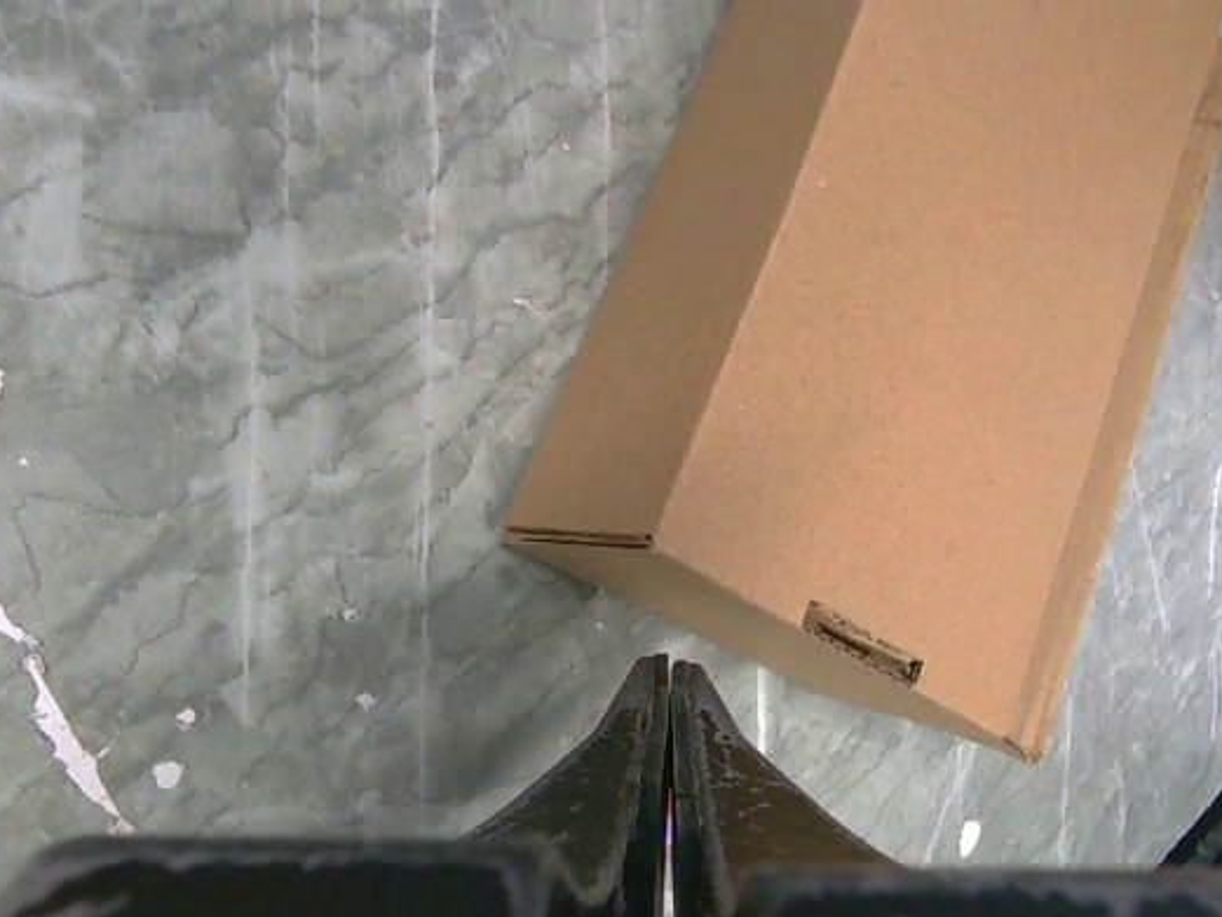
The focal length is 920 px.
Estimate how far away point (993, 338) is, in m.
0.164
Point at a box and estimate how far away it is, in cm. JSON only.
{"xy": [836, 444], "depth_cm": 14.4}
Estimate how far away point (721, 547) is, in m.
0.133
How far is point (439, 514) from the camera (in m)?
0.161
